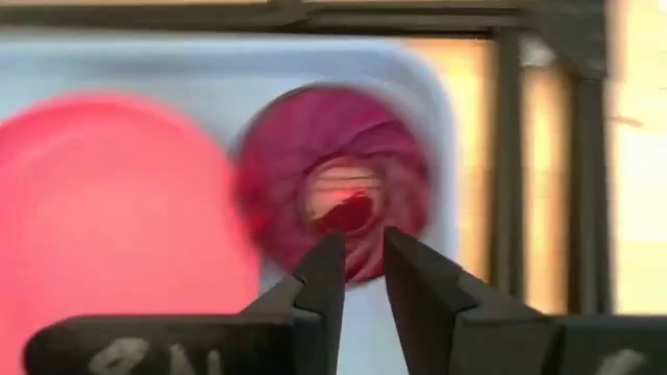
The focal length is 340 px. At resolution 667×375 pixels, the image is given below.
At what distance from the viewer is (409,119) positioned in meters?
0.23

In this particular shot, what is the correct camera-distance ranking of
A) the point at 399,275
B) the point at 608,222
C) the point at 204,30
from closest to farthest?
1. the point at 399,275
2. the point at 608,222
3. the point at 204,30

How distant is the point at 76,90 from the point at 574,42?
38.0 centimetres

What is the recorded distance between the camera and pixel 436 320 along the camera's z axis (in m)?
0.06

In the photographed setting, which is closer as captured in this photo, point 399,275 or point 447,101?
point 399,275

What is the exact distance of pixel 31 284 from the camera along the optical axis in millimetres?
258

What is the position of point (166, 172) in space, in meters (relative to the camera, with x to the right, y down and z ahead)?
(-0.128, -0.011, 0.259)

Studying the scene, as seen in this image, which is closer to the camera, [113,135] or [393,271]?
[393,271]

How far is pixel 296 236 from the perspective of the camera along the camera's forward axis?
0.736 ft

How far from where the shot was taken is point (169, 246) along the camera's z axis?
10.09 inches

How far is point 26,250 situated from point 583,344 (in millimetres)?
354

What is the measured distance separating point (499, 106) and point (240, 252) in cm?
21.4

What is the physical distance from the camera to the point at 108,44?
0.855 ft

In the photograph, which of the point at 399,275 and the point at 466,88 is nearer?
the point at 399,275

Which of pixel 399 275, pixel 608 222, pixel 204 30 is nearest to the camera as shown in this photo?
pixel 399 275

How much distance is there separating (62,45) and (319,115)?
22.1cm

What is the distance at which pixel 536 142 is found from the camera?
0.799 feet

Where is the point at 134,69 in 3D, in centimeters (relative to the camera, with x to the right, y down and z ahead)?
(-16.0, -9.5, 27.1)

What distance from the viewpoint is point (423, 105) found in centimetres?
24.7

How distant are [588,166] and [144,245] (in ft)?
1.08

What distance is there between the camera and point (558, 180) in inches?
9.48

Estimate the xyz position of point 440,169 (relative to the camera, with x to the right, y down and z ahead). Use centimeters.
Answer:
(7.5, -1.2, 23.5)

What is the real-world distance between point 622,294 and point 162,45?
0.38m
